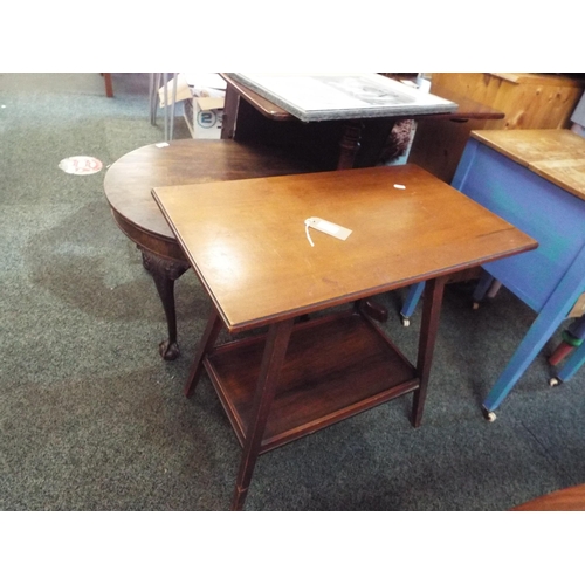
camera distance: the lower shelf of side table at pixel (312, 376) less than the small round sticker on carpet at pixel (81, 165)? yes
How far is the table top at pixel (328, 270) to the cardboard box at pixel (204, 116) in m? about 1.73 m
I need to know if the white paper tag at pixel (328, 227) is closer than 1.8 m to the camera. yes
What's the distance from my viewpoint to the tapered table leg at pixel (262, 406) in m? about 1.07 m
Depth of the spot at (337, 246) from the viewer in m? about 0.98 m
